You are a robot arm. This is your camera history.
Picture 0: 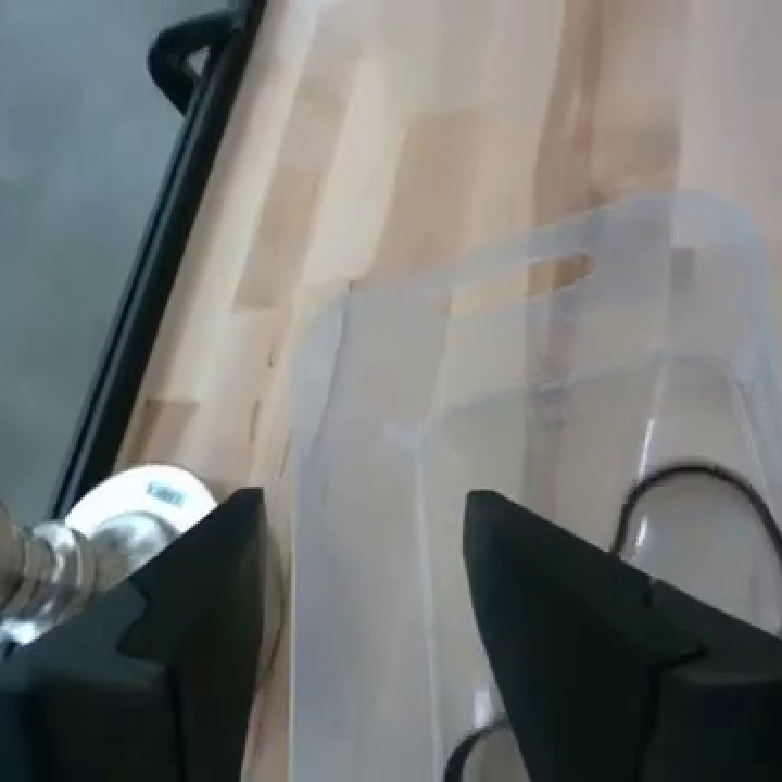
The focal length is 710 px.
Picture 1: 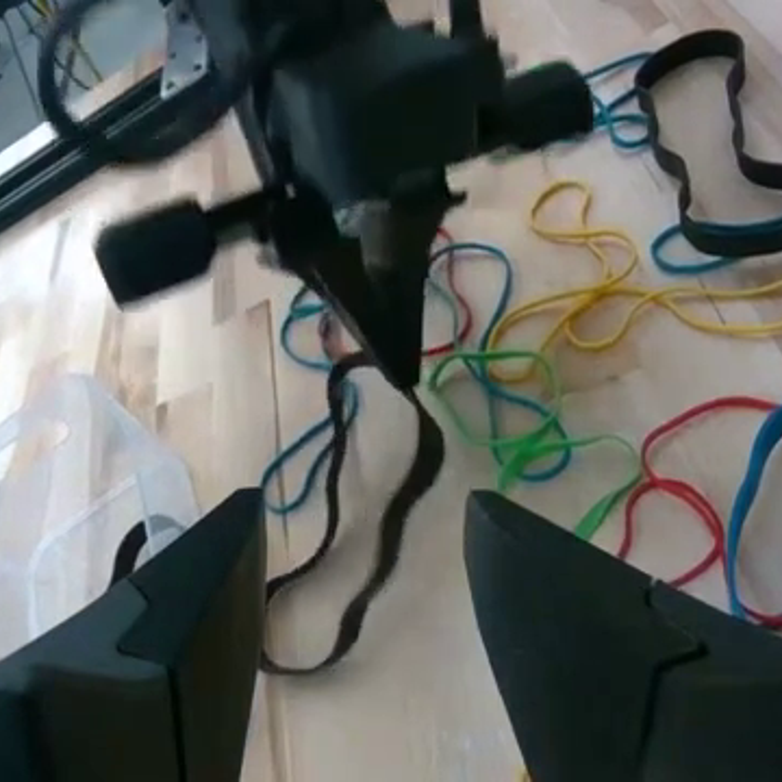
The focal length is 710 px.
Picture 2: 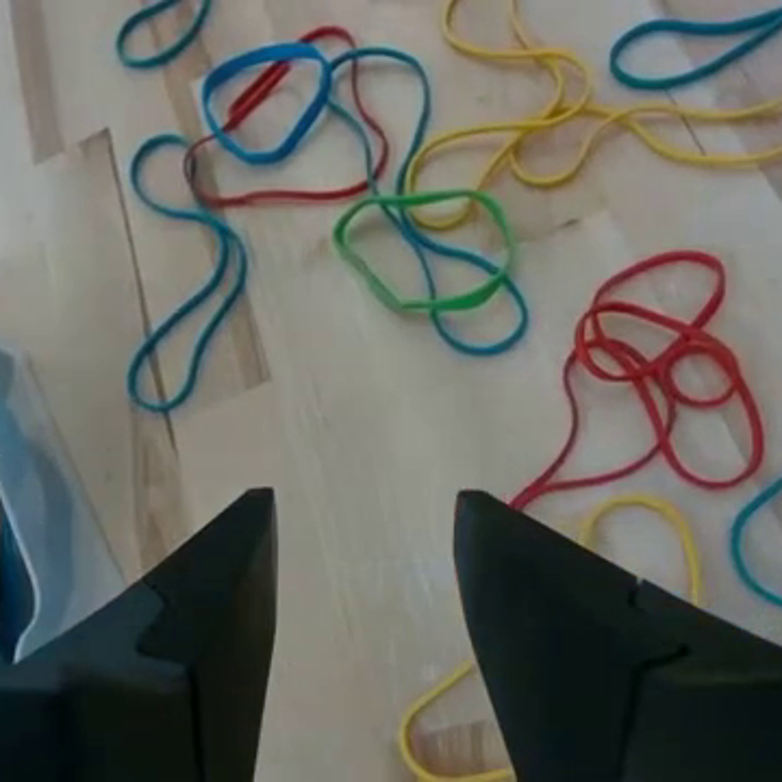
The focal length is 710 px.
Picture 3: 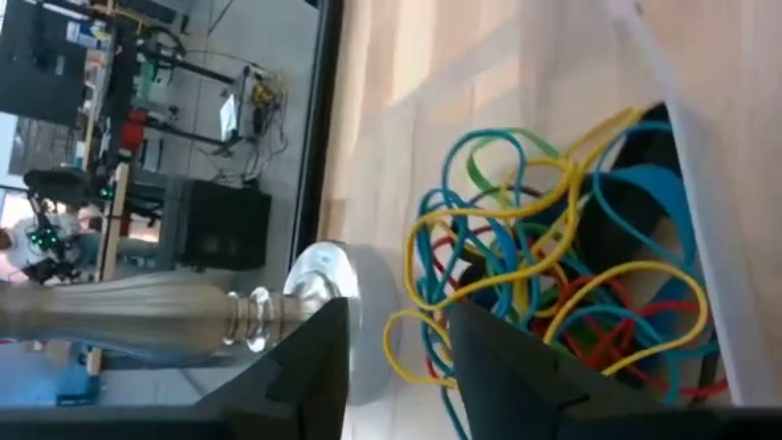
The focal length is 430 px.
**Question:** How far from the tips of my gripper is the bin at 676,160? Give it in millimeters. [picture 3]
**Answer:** About 118 millimetres

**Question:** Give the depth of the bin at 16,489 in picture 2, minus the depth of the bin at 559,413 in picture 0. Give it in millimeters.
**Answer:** -37 millimetres

